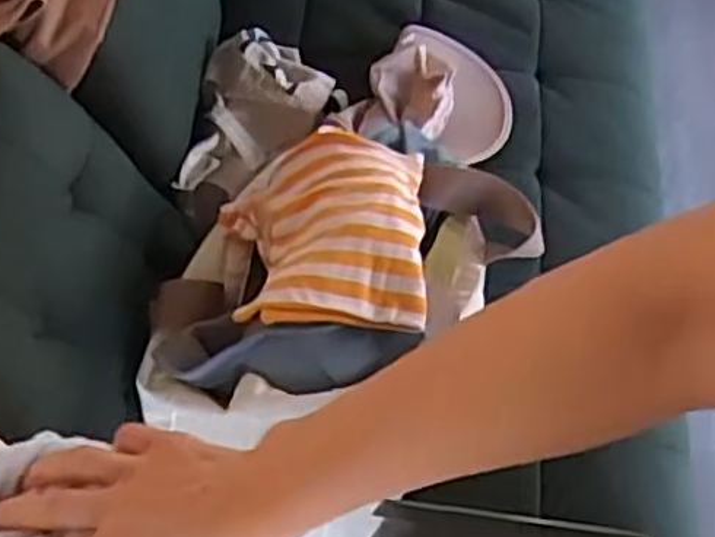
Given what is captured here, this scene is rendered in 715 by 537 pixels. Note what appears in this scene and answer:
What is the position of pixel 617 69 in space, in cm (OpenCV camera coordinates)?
(37.1, -28.5, 126.4)

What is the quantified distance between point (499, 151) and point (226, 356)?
488 millimetres

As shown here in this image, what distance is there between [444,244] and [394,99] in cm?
25.4

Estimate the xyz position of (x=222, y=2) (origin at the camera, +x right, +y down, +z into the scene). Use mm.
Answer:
(-189, -372, 1217)

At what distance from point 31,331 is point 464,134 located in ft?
2.002

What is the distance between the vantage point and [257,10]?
4.117 ft

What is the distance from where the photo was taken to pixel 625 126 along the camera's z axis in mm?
1207

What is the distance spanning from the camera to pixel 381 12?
4.062 ft

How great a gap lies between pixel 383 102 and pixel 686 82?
76.9 centimetres

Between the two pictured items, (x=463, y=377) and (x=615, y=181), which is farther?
(x=615, y=181)

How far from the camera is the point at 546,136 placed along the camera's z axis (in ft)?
3.753

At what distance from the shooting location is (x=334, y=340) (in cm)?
77.1

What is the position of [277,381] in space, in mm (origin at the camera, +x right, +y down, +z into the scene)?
(-70, 99, 780)

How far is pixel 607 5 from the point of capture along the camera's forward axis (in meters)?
1.311

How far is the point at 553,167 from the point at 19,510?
31.70 inches

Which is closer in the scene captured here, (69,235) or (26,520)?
(26,520)

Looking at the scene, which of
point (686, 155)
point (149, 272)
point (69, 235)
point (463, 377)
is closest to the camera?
point (463, 377)

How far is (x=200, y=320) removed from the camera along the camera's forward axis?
0.865 metres

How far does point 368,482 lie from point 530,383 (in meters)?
0.094

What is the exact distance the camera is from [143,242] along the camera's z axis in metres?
0.916

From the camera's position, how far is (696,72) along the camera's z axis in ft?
5.370

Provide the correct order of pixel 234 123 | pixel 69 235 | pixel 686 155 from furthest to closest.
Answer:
pixel 686 155 > pixel 234 123 > pixel 69 235

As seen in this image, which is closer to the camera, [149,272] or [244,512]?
[244,512]
